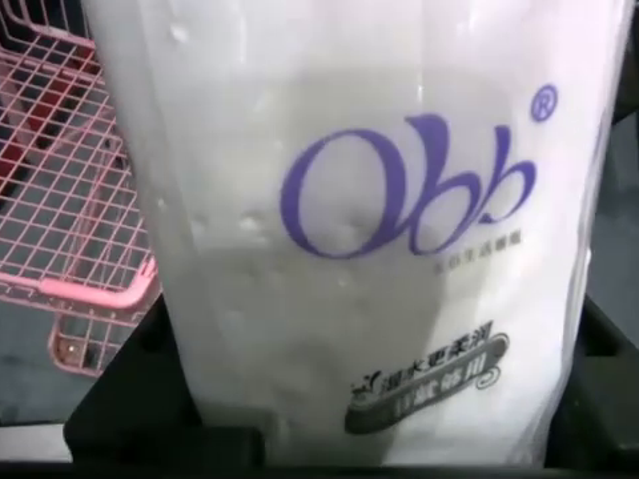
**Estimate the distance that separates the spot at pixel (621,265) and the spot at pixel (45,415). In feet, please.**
5.3 ft.

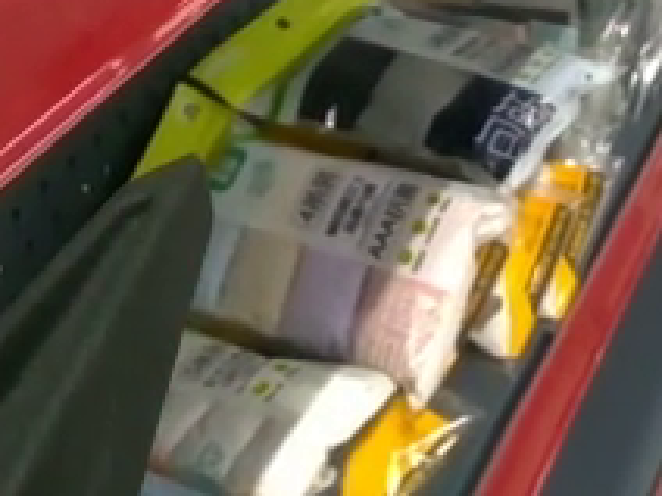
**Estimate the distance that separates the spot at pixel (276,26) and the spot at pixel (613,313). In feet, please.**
1.0 ft.

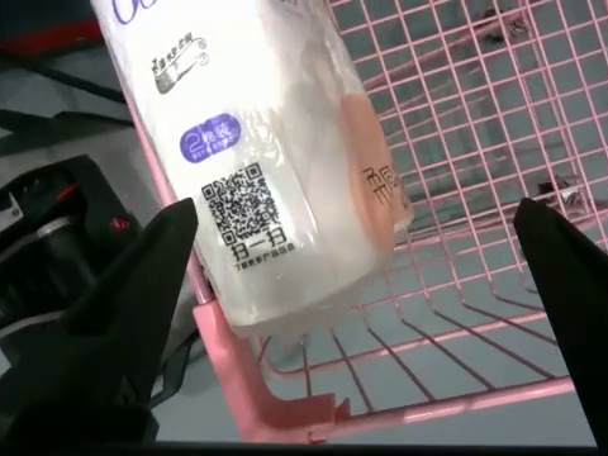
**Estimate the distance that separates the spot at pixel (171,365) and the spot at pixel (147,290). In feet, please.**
2.3 ft.

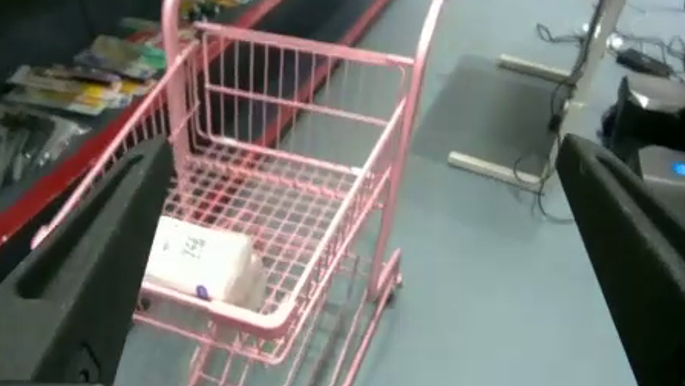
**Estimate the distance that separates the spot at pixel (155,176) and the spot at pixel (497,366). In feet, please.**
4.0 ft.

